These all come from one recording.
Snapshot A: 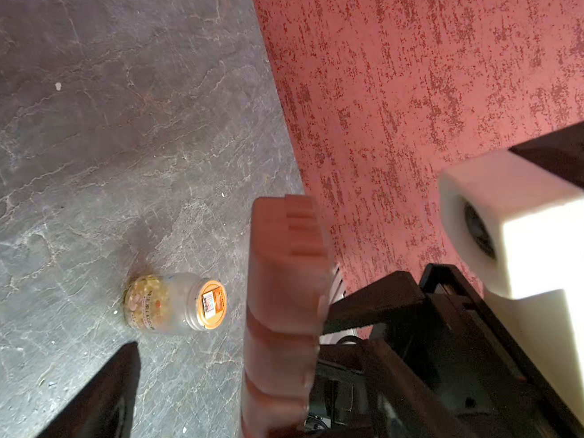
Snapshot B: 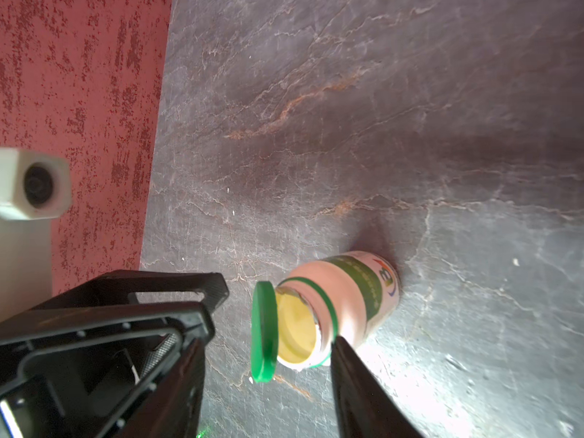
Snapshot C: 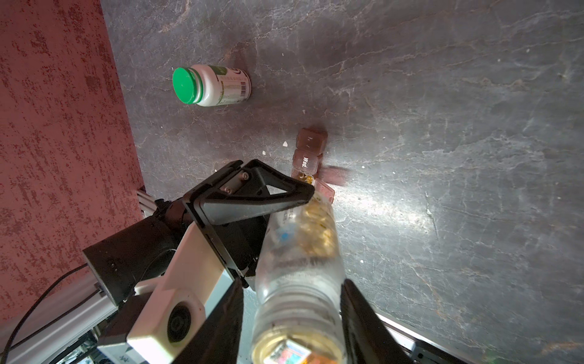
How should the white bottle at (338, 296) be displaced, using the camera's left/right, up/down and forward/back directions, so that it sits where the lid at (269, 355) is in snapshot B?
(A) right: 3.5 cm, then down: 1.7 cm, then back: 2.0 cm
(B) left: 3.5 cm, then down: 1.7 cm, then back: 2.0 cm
(B) left: 3.5 cm, then down: 1.7 cm, then back: 2.0 cm
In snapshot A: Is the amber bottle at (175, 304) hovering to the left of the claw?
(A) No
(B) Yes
(B) Yes
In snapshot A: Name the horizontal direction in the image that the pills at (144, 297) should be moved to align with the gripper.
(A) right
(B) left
(A) right
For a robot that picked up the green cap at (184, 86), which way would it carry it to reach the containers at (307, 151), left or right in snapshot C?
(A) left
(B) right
(B) right
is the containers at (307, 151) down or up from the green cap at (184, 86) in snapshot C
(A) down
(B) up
(A) down
